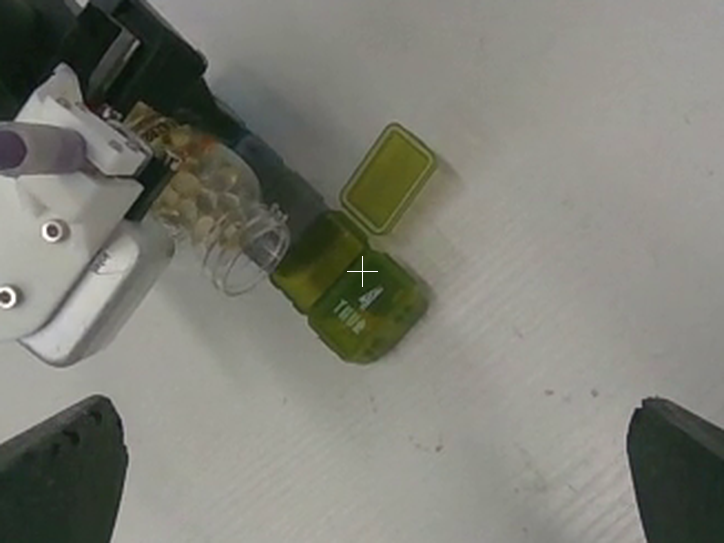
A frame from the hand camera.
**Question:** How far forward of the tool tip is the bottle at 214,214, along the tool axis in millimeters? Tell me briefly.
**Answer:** 152 mm or so.

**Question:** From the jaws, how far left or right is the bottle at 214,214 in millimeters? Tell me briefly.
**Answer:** Roughly 63 mm to the left for the bottle at 214,214.

